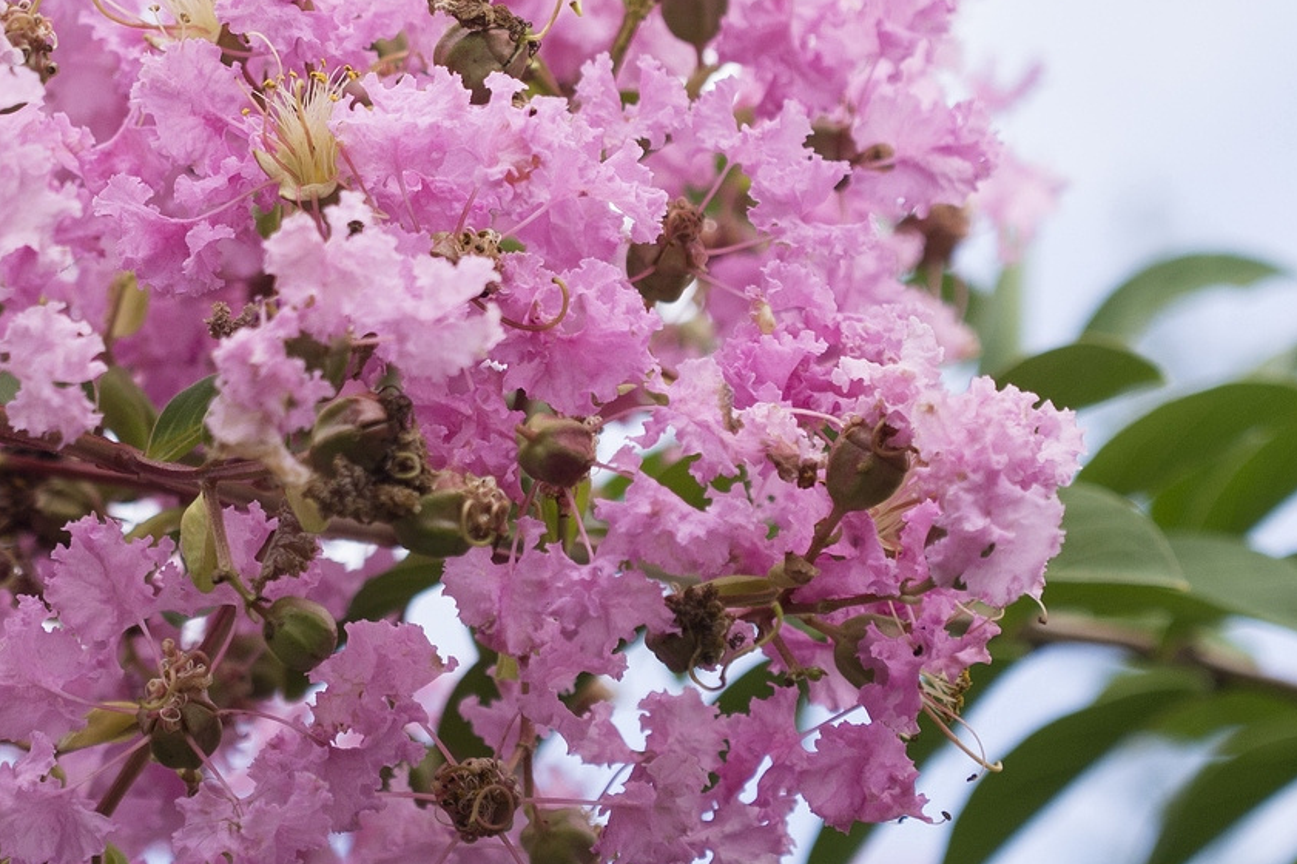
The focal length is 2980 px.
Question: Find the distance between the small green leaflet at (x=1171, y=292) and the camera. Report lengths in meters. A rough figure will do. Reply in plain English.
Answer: The camera sees the small green leaflet at (x=1171, y=292) at a depth of 0.37 meters.

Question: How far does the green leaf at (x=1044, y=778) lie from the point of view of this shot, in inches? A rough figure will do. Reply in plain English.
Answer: In this image, the depth of the green leaf at (x=1044, y=778) is roughly 14 inches.

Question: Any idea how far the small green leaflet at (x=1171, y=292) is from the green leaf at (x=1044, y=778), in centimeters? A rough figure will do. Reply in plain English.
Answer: Between the small green leaflet at (x=1171, y=292) and the green leaf at (x=1044, y=778), the distance is 7 centimeters.

